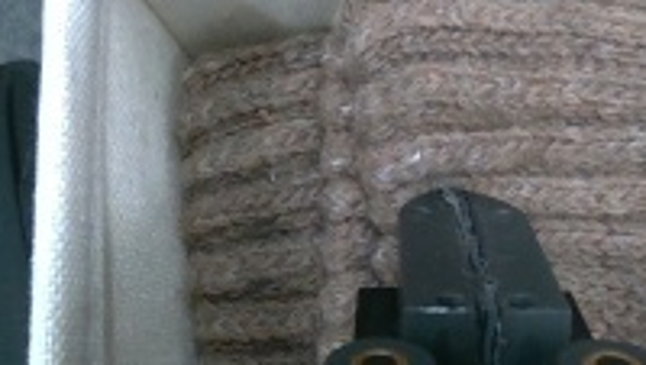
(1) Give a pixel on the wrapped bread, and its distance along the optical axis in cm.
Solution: no wrapped bread in this image
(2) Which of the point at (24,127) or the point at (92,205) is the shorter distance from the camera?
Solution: the point at (92,205)
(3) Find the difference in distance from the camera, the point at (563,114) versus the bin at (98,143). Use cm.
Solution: 3.2 cm
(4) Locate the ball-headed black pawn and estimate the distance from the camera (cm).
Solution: no ball-headed black pawn visible
